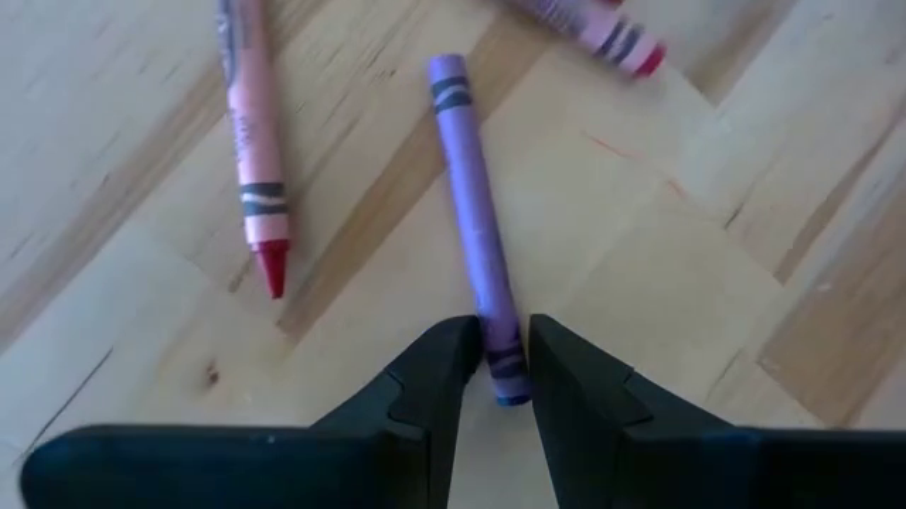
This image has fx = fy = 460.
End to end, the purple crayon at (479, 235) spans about 78 millimeters.
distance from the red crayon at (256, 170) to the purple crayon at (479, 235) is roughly 47 millimeters
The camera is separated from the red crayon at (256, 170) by 89 millimeters.
